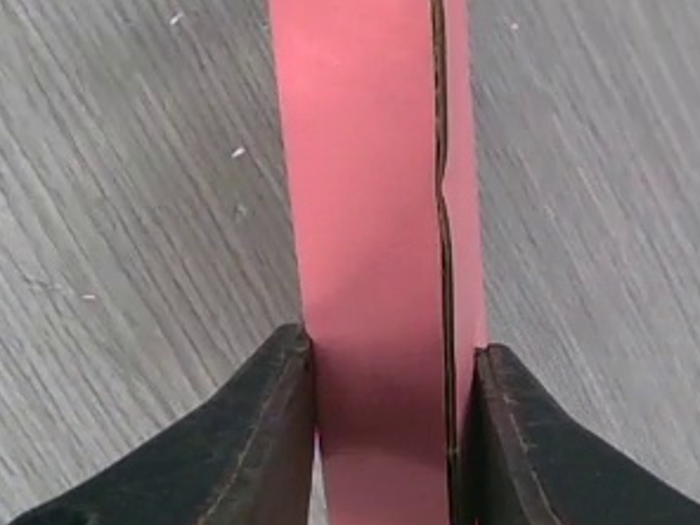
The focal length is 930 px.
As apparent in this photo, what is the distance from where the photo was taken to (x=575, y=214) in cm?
24.6

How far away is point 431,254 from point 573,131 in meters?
0.132

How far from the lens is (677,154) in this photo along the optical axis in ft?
0.819

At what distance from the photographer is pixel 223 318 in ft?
0.762

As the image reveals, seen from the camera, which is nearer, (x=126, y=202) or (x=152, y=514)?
(x=152, y=514)

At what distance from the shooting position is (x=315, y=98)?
0.123m

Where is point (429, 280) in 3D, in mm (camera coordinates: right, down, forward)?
(11, 2, 125)

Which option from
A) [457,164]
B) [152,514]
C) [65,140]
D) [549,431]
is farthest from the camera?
[65,140]

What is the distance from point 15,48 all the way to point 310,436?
5.29 inches

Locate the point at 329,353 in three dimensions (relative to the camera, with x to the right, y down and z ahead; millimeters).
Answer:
(-3, 13, 132)

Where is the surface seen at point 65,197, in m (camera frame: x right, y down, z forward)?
(-0.067, -0.015, 0.222)

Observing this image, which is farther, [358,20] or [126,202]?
[126,202]

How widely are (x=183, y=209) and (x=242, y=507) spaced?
0.154m

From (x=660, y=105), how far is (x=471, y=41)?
0.186 feet

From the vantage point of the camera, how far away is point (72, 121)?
220mm

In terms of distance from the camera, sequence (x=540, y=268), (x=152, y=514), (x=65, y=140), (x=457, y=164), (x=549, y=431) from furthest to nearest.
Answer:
(x=540, y=268), (x=65, y=140), (x=457, y=164), (x=549, y=431), (x=152, y=514)

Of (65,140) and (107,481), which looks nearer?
(107,481)

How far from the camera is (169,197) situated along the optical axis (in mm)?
226

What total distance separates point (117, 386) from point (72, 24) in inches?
3.40

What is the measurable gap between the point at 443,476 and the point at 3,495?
0.139 m

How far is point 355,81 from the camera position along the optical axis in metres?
0.121

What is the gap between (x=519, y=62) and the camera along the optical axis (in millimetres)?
238

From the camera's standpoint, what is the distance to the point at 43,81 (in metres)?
0.218
